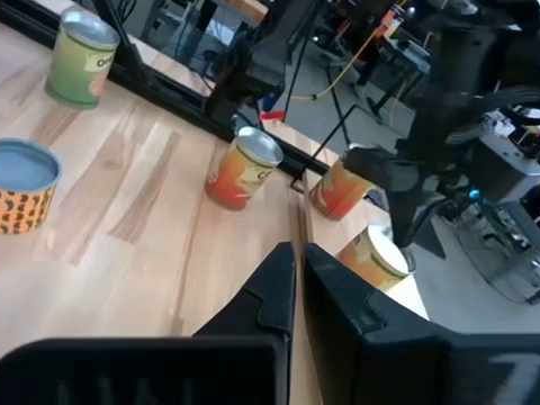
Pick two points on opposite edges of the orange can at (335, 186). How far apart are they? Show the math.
Physical size: about 6.1 cm
Edges: (324, 175), (354, 205)
Size in pixels = sqrt((354 - 324)^2 + (205 - 175)^2) = 42 px
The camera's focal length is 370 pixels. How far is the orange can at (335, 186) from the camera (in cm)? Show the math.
Depth = focal length * physical size / size in pixels = 370 * 6.1 / 42 = 53.7 cm
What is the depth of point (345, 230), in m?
0.56
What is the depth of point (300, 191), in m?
0.65
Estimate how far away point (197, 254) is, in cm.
42.6
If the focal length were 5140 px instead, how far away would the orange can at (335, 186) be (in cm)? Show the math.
Depth = focal length * physical size / size in pixels = 5140 * 6.1 / 42 = 746.5 cm
